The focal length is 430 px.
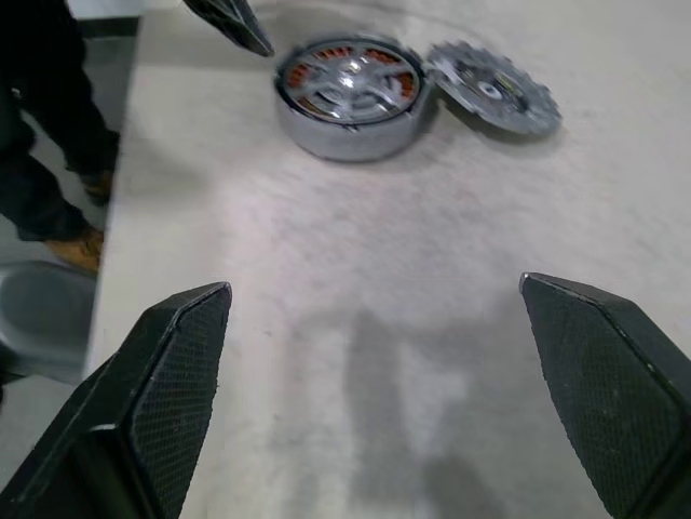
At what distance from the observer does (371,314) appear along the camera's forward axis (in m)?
0.20

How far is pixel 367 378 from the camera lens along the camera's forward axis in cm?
18.0

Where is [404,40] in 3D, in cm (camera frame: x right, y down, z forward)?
(4.7, -16.1, 31.0)

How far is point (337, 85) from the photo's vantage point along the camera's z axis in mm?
252

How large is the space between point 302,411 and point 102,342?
0.09m

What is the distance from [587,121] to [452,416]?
8.23 inches

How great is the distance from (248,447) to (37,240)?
1.01 m

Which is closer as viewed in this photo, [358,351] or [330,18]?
[358,351]

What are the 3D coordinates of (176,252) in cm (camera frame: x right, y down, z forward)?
(-8.1, -0.4, 21.1)

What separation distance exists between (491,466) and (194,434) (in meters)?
0.13

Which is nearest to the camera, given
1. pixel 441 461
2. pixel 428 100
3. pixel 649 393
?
pixel 649 393

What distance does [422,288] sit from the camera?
202 millimetres

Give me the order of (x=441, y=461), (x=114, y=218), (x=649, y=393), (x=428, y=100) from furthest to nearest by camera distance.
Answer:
1. (x=428, y=100)
2. (x=114, y=218)
3. (x=441, y=461)
4. (x=649, y=393)

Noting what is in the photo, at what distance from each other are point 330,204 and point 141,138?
122 mm

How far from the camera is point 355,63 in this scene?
0.26 metres

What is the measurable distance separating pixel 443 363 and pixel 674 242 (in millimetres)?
141

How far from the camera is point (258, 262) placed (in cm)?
21.0

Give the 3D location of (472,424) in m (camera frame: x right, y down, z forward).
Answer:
(0.053, 0.065, 0.170)

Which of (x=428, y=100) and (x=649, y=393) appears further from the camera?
(x=428, y=100)

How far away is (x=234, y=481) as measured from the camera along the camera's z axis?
159 millimetres

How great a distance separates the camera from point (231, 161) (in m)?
0.24

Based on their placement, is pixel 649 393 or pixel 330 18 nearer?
pixel 649 393

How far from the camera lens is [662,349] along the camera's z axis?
0.07m
